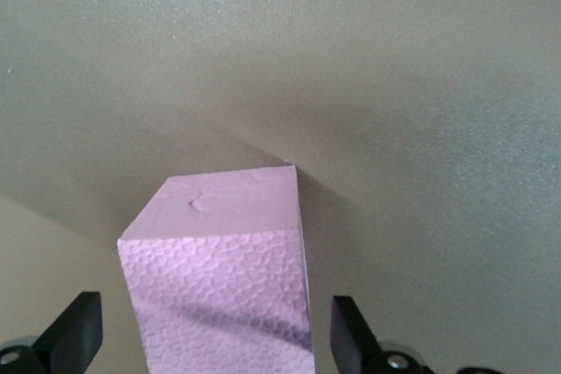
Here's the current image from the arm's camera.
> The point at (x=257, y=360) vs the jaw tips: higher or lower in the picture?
Lower.
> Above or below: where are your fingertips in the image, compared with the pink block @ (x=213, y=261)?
Below.
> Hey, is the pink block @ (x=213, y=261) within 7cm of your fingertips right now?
Yep.
